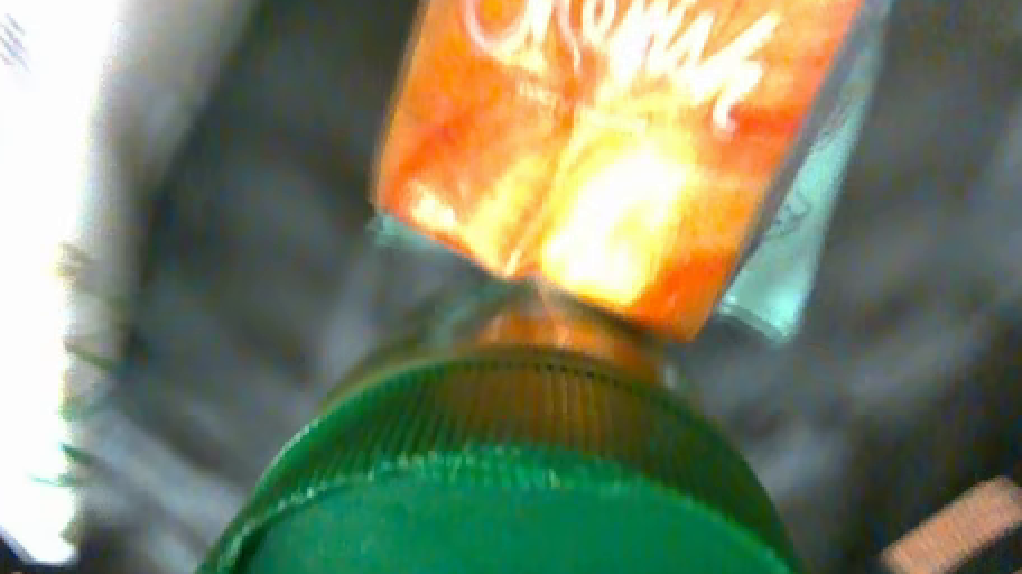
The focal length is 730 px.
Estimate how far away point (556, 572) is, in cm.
7.1
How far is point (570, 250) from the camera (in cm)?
9.8
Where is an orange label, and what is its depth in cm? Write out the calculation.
Pixel: (604, 99)
Endpoints: (418, 38), (780, 164)
Apparent span = sqrt((780 - 418)^2 + (164 - 38)^2) = 383 px
Actual span ≈ 5.0 cm
Distance = focal length * actual span / apparent span = 730 * 5.0 / 383 = 9.5 cm
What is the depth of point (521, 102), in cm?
9.4
